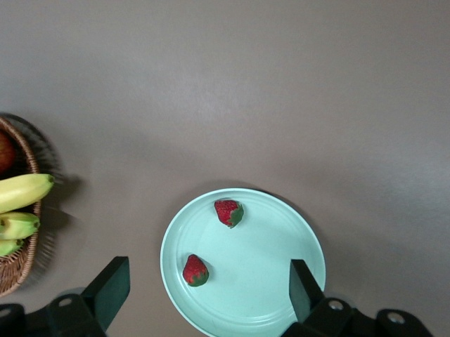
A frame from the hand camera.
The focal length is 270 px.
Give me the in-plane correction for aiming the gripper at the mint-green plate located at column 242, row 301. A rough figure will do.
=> Move 3 centimeters right and 12 centimeters down.
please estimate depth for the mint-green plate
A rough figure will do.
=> Looks like 35 centimeters.
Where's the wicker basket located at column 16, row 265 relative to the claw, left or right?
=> Left, that's it.
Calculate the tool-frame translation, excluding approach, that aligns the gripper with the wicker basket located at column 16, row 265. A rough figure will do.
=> Shift 31 centimeters left and 10 centimeters down.
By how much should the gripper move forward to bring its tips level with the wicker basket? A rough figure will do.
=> The wicker basket: 23 centimeters.
